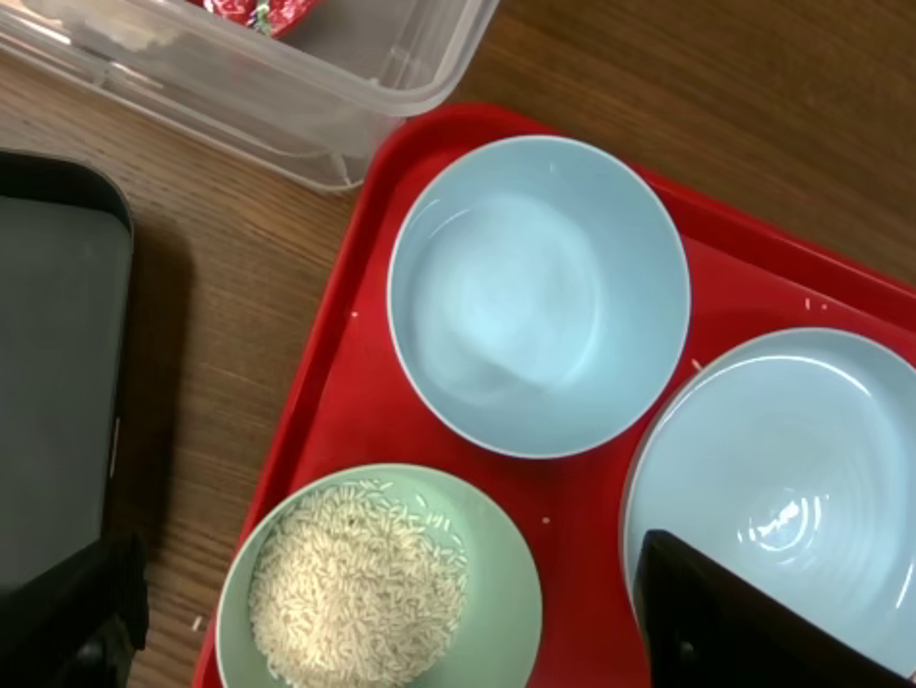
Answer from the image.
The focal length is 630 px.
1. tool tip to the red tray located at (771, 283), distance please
Estimated at 28.1 centimetres.
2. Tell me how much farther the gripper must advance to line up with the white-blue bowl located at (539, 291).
19.0 centimetres.
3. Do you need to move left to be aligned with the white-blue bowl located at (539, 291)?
No.
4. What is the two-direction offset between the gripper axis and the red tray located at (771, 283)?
You'd move 18.1 centimetres right and 3.5 centimetres down.
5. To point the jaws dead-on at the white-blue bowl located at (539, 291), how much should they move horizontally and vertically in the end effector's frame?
Shift 6.3 centimetres right and 3.1 centimetres down.
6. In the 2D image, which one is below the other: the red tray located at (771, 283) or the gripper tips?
The gripper tips appear below the red tray located at (771, 283) in the 2D image.
